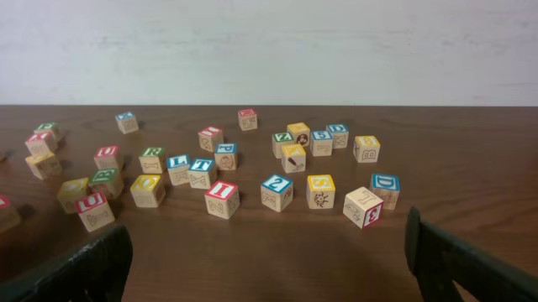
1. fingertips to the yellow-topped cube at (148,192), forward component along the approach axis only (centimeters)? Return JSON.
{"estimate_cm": 20.9}
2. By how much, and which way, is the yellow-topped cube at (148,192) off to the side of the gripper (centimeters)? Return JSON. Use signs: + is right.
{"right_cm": -14.6}
